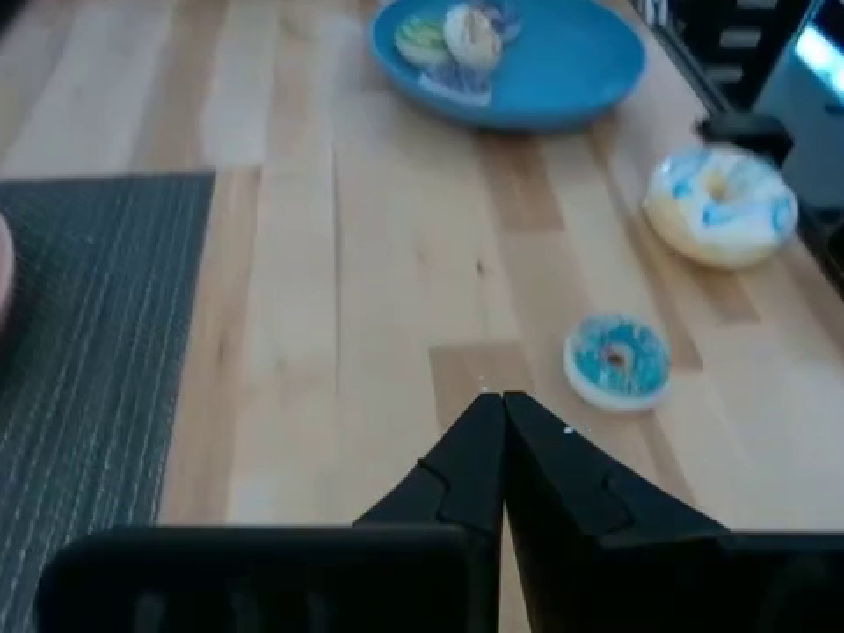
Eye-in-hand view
1. If a spotlight crossed the photo starting at the right edge, would it light the blue plate @ (574,62) before or after lighting the centre?
before
2. If the robot turns its camera a little to the left, does the blue plate @ (574,62) move toward the middle of the view?
no
